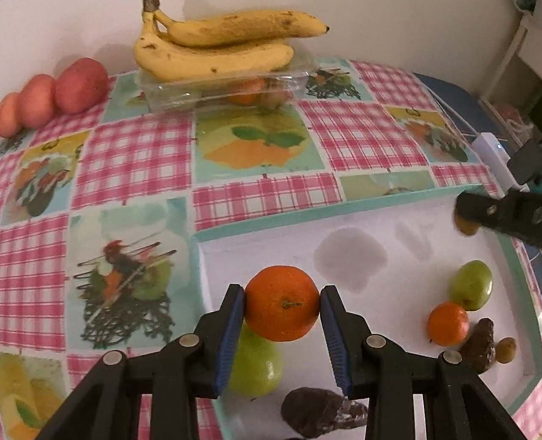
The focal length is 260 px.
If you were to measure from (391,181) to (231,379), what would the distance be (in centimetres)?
21.7

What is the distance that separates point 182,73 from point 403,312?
0.916 ft

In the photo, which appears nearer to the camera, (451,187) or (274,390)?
(274,390)

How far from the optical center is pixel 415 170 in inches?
9.57

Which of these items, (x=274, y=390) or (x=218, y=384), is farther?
(x=274, y=390)

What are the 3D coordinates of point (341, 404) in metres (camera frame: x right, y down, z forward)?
(0.039, 0.104, 0.117)

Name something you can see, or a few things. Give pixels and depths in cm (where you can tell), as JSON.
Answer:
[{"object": "orange mandarin", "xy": [282, 308], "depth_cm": 11.1}, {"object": "small mandarin", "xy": [447, 323], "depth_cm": 14.6}, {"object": "clear plastic box", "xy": [223, 92]}, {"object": "green apple", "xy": [257, 369], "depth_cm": 12.3}]

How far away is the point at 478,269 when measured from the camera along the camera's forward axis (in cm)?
16.2

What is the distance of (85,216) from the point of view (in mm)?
190

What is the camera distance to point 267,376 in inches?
4.83

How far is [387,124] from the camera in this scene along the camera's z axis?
0.934ft

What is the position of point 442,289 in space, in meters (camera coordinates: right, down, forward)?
(0.149, 0.061, 0.186)

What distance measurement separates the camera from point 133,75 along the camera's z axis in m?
0.307

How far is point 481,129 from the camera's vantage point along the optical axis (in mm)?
339

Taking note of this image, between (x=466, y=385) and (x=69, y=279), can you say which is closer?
(x=466, y=385)

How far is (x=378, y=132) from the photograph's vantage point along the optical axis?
0.269m

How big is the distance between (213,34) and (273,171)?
0.165 meters

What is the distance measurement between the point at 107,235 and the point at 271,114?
0.204m
